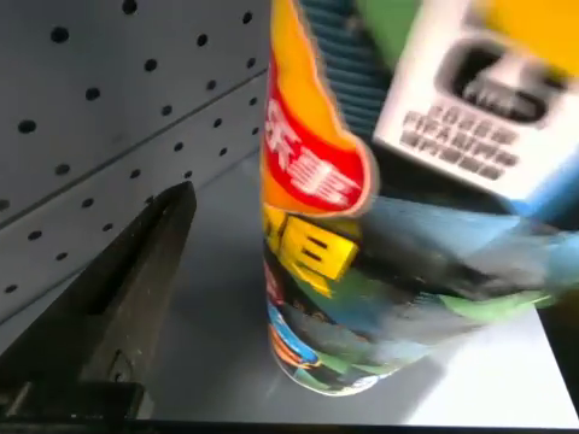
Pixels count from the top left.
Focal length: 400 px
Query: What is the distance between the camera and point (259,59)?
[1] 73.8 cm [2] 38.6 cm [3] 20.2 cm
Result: [3]
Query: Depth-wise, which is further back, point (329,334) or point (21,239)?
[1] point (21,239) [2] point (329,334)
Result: [1]
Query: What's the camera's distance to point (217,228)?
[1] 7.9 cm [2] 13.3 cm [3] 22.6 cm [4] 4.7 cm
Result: [3]
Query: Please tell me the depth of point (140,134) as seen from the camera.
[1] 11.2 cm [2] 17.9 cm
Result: [2]
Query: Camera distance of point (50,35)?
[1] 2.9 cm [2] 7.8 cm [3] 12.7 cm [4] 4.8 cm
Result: [3]
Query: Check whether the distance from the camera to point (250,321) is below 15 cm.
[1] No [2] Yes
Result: [1]
